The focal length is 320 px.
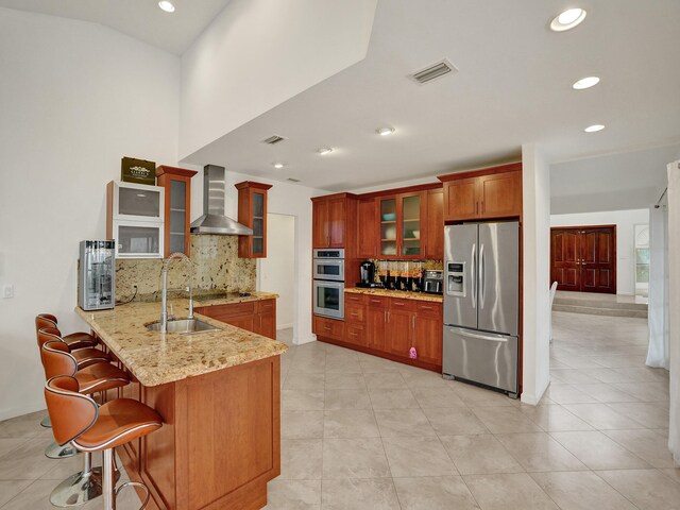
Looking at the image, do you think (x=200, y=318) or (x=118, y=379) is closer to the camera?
(x=118, y=379)

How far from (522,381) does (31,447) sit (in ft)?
14.3

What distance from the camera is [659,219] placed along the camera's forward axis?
4.71 meters

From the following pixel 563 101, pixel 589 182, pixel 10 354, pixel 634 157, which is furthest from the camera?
pixel 589 182

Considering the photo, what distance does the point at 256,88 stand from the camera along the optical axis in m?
2.66

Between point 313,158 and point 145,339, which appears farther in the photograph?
point 313,158

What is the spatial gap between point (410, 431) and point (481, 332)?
1.50 meters

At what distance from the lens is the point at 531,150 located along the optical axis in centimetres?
327

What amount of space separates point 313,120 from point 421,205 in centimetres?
228

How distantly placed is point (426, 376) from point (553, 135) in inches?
116

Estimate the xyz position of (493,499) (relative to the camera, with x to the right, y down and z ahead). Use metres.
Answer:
(0.93, 1.49, 1.96)

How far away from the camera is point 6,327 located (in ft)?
9.88

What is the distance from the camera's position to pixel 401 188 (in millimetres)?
4727

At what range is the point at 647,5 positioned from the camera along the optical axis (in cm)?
148

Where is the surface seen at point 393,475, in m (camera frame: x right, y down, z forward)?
(0.36, 1.49, 2.18)

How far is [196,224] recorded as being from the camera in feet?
12.9

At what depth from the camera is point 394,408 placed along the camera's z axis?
3.15 metres

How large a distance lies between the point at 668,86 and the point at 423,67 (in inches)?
66.6

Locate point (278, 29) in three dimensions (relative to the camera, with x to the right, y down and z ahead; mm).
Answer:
(-463, -1710, 2447)

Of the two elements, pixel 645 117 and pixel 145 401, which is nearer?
pixel 145 401

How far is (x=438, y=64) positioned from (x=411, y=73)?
166 mm

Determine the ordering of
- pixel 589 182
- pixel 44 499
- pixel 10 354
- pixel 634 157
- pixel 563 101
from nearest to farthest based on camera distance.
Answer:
1. pixel 44 499
2. pixel 563 101
3. pixel 10 354
4. pixel 634 157
5. pixel 589 182

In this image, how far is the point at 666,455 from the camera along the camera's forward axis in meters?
2.41
